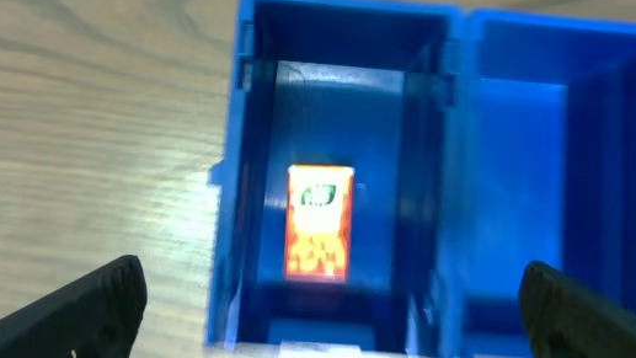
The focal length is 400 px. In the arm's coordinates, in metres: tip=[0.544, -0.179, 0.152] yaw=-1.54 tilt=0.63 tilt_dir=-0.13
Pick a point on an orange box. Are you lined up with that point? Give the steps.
Orange box: at (320, 183)
Where the gripper would land, going straight down: (311, 239)
Offset right in the image ≈ 0.004 m
Offset up in the image ≈ 0.028 m
Image right, in the arm's axes = (cos(yaw), sin(yaw)) = (cos(-1.54), sin(-1.54)) = (0.031, -1.000)
Image up, in the arm's axes = (-sin(yaw), cos(yaw)) = (1.000, 0.031)
Move = offset right * image right + offset up * image up = 0.004 * (0.031, -1.000) + 0.028 * (1.000, 0.031) = (0.028, -0.003) m
New position = tip + move = (0.544, -0.179) + (0.028, -0.003) = (0.572, -0.182) m
Distance to move = sqrt(0.028^2 + (-0.003)^2) = 0.028 m
Lined up (within 0.02 m)? 0.028 >= 0.02, so no
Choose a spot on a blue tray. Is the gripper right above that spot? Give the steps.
Blue tray: at (522, 126)
Where the gripper would land, going straight down: (311, 239)
Offset right in the image ≈ 0.133 m
Offset up in the image ≈ 0.070 m
Image right, in the arm's axes = (cos(yaw), sin(yaw)) = (cos(-1.54), sin(-1.54)) = (0.031, -1.000)
Image up, in the arm's axes = (-sin(yaw), cos(yaw)) = (1.000, 0.031)
Move = offset right * image right + offset up * image up = 0.133 * (0.031, -1.000) + 0.070 * (1.000, 0.031) = (0.074, -0.131) m
New position = tip + move = (0.544, -0.179) + (0.074, -0.131) = (0.618, -0.310) m
Distance to move = sqrt(0.074^2 + (-0.131)^2) = 0.150 m
Lined up (within 0.02 m)? 0.150 >= 0.02, so no
